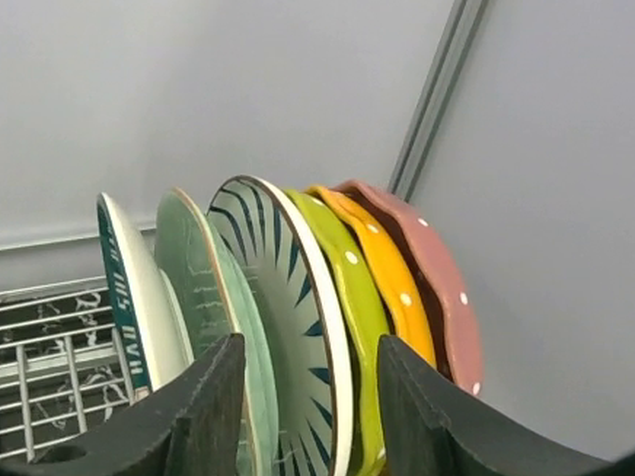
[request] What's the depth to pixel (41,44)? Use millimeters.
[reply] That's 475 mm.
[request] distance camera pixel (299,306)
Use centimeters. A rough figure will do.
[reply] I'd estimate 27 cm.
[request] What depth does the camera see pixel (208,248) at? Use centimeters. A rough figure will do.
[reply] 25 cm, roughly.
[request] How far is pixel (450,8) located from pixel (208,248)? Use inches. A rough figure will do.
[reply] They're about 19 in apart.
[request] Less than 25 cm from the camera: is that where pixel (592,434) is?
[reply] No.
